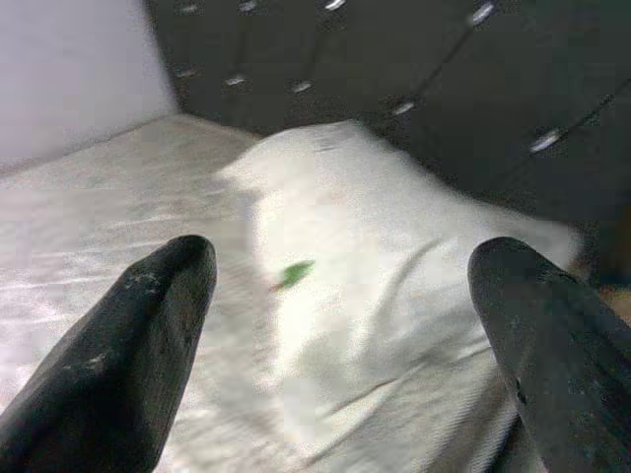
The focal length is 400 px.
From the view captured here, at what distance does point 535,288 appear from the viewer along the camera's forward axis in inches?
2.83

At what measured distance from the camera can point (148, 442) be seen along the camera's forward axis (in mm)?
67

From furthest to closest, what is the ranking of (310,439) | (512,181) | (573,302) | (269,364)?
(512,181) > (269,364) > (310,439) > (573,302)

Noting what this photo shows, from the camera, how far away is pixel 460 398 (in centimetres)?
46.7

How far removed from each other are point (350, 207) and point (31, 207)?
80.9 cm

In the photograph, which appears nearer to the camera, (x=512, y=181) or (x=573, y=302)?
(x=573, y=302)

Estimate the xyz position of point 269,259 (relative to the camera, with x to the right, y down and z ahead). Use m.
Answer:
(-0.065, 0.031, 0.542)

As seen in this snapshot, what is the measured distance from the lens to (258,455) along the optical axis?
43.0 centimetres

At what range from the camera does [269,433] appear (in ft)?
1.473

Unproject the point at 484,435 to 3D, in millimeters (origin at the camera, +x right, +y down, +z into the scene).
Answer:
(200, 238, 480)

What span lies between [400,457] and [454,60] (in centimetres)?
58.1

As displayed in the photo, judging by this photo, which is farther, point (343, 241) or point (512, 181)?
point (512, 181)

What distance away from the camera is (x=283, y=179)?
630mm

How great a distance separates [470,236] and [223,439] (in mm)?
371

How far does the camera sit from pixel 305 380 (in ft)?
1.468

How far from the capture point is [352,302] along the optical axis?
1.477 feet

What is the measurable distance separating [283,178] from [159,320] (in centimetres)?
57.6

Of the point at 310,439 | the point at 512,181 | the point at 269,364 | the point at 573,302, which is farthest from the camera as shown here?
the point at 512,181

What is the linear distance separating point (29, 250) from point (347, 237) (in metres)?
0.674

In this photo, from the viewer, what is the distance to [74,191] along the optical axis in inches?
38.22

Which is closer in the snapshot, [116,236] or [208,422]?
[208,422]

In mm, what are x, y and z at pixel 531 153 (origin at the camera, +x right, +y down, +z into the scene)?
(344, -134, 643)
